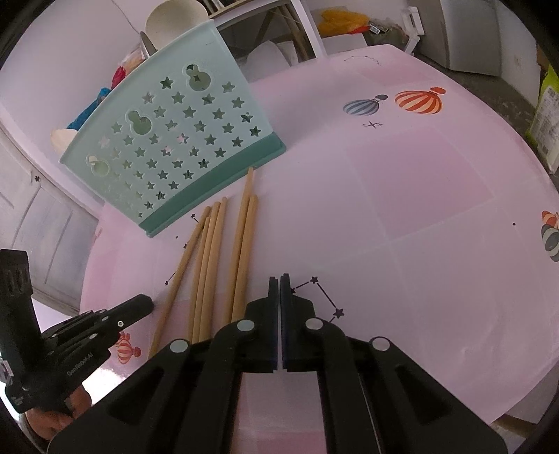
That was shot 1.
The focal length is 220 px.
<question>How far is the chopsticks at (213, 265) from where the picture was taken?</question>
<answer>about 6.3 in</answer>
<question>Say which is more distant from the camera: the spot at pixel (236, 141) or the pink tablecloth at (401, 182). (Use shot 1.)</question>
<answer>the spot at pixel (236, 141)</answer>
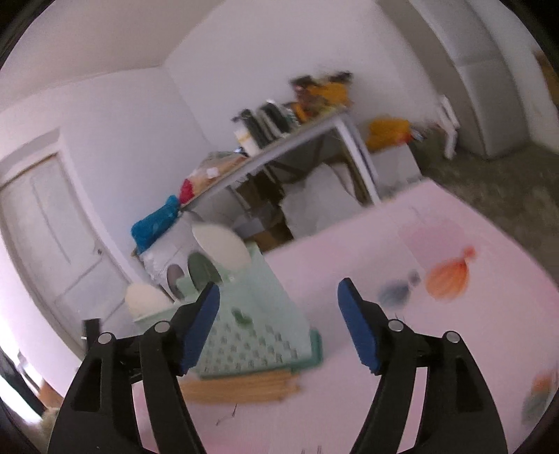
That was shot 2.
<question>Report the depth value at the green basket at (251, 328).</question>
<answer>about 7.6 in</answer>
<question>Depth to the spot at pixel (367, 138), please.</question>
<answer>about 69.8 in</answer>
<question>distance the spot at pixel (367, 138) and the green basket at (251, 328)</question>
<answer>about 80.6 in</answer>
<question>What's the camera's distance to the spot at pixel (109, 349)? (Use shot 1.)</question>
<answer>about 6.3 in</answer>
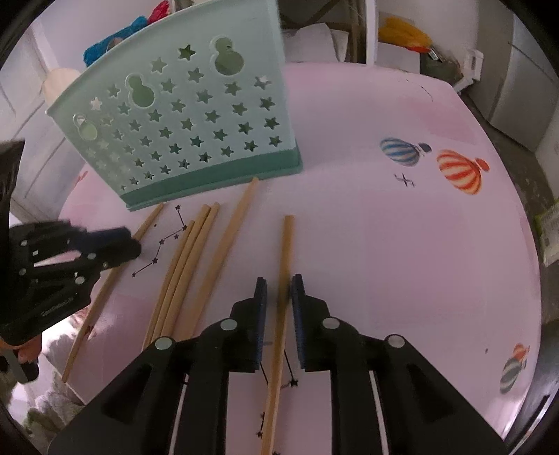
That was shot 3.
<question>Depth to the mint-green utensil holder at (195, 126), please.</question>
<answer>about 5.1 in</answer>
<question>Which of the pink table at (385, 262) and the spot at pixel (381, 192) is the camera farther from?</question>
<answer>the spot at pixel (381, 192)</answer>
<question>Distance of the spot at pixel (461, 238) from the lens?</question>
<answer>about 4.9 in</answer>
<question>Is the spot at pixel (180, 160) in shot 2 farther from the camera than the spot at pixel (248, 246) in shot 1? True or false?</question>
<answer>true</answer>
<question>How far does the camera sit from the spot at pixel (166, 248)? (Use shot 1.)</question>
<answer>about 7.9 in</answer>
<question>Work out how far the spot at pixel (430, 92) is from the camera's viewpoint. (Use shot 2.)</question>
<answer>about 50.7 in</answer>
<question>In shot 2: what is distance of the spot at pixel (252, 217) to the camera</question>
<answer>about 57.0 in</answer>
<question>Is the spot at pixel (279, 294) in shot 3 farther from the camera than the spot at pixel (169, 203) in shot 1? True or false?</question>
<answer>false</answer>
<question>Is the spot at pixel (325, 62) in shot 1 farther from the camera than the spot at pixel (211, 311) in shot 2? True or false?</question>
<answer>true</answer>
